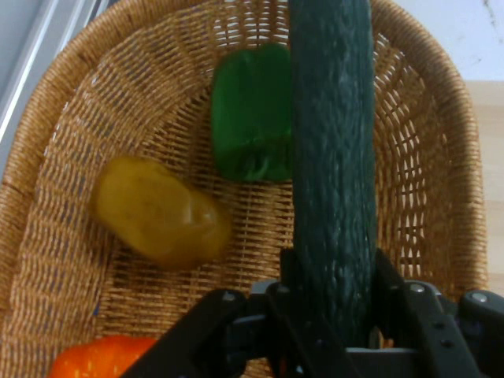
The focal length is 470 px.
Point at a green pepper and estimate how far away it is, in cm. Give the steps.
Pixel: (247, 115)
Edge pixels: (251, 50), (251, 182)
Size in the image = 182 − 50 = 132 px
Physical size ≈ 8.3 cm
Distance from the camera = focal length × physical size / size in the image = 470 × 8.3 / 132 = 29.6 cm
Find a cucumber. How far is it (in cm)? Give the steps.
Pixel: (333, 157)
Edge pixels: (294, 172), (374, 171)
Size in the image = √((374 − 294)² + (172 − 171)²) = 80 px
Physical size ≈ 2.6 cm
Distance from the camera = focal length × physical size / size in the image = 470 × 2.6 / 80 = 15.3 cm
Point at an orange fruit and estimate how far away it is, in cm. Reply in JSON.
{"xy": [98, 358], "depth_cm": 25.8}
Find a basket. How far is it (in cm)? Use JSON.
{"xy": [94, 103], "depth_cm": 32.0}
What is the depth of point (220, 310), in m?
0.126
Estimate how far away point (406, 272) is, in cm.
28.8
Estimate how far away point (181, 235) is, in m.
0.281
